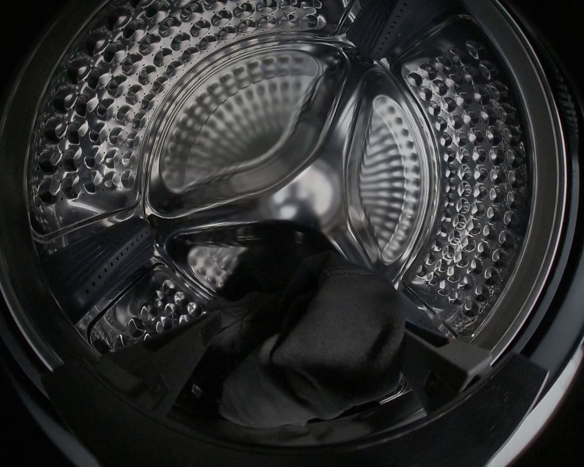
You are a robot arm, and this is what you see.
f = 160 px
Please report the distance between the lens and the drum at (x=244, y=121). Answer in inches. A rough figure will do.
7 in

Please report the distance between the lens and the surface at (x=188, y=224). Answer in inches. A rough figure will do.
8 in

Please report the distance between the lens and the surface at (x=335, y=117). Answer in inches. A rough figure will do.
7 in

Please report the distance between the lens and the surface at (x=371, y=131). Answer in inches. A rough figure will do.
8 in

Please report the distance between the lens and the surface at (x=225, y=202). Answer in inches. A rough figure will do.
8 in

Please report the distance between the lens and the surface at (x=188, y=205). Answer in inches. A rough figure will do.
8 in

